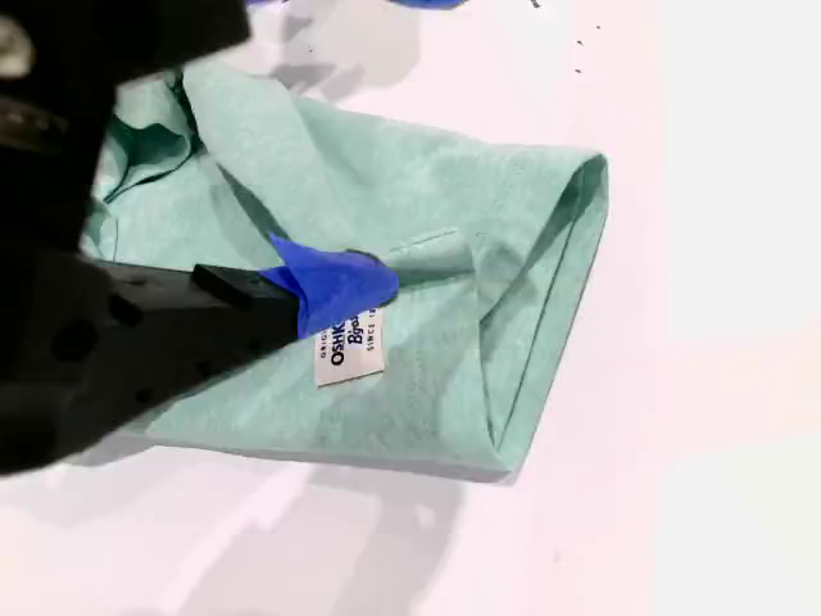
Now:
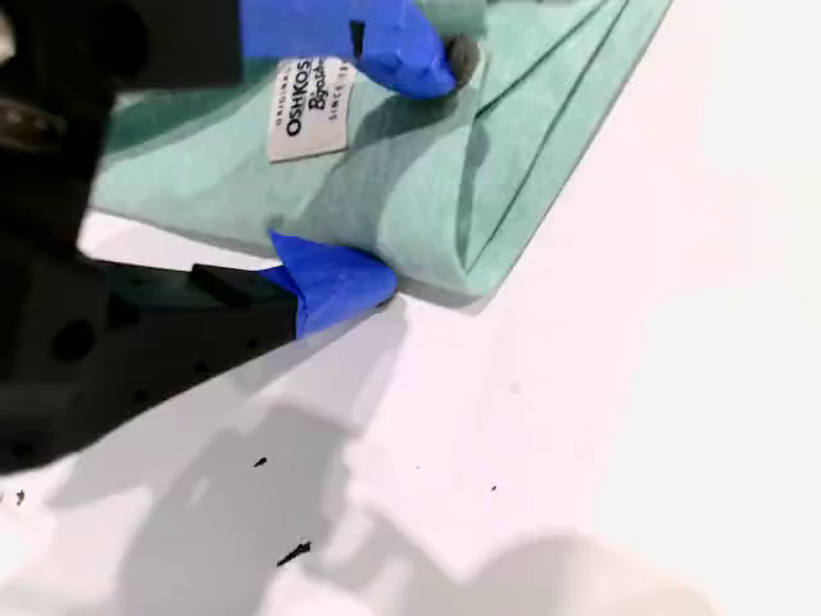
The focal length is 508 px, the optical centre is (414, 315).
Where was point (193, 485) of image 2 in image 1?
out of view
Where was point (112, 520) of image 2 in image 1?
out of view
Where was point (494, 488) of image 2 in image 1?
out of view
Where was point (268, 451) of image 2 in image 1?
out of view
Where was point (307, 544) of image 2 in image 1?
out of view
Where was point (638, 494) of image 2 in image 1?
out of view
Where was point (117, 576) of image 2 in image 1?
out of view
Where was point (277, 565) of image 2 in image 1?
out of view
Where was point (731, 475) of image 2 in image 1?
out of view
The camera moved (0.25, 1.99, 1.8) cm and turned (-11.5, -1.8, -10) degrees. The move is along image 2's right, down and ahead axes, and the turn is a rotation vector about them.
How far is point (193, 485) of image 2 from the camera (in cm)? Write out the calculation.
In image 1: out of view, so can't triangulate
Depth ~ 9.8 cm
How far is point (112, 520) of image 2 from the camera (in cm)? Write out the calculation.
In image 1: out of view, so can't triangulate
Depth ~ 10.5 cm
